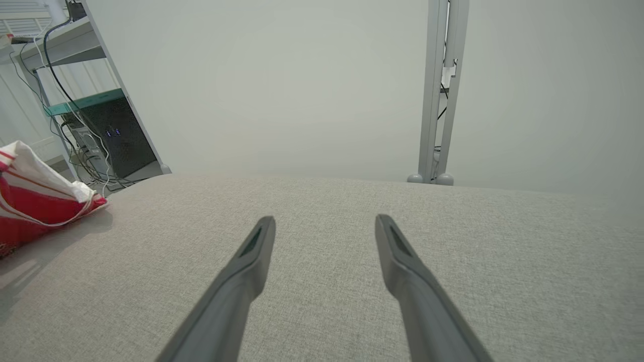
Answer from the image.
Straight-line distance, pixel (176, 128) to pixel (238, 154), in meters? No need to be exact.

0.26

Tell me the distance from the viewpoint to pixel (118, 13). Give it in meters. No need to be exact.

0.70

Next: pixel (318, 322) or pixel (61, 138), which is closer to the camera?

pixel (318, 322)

Camera-to-pixel (106, 183) range, in meters? No need to be exact.

1.46

